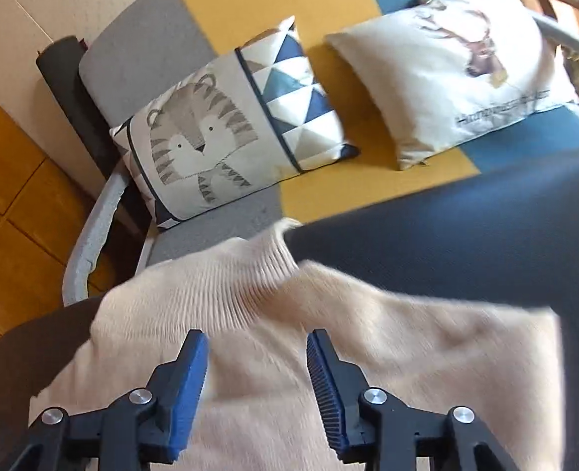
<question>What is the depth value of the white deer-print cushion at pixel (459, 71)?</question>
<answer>Approx. 45 cm</answer>
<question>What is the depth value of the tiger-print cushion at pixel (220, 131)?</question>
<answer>Approx. 59 cm</answer>
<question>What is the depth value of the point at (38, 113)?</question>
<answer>Approx. 84 cm</answer>
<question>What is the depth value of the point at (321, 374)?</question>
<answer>Approx. 9 cm</answer>
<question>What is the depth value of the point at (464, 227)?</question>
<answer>Approx. 19 cm</answer>
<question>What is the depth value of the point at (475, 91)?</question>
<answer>Approx. 45 cm</answer>
